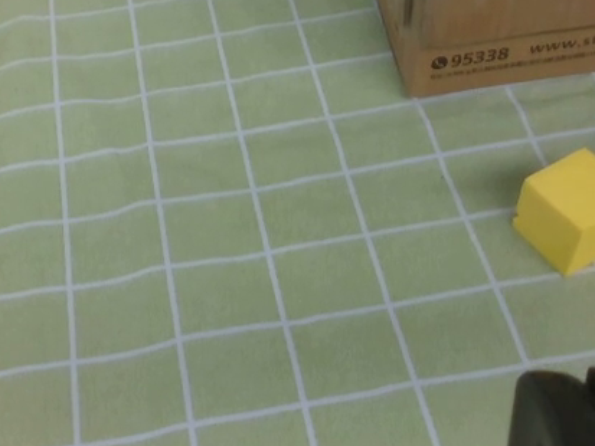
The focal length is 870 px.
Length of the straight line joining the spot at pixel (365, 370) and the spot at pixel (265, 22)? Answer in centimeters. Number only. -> 24.4
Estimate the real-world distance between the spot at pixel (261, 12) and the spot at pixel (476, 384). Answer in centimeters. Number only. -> 27.3
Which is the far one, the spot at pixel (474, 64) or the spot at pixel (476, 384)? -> spot at pixel (474, 64)
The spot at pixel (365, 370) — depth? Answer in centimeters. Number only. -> 38.4
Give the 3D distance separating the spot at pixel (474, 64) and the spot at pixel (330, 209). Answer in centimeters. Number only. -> 11.2
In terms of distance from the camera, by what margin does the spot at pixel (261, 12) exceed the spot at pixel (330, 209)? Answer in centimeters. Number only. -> 9.9
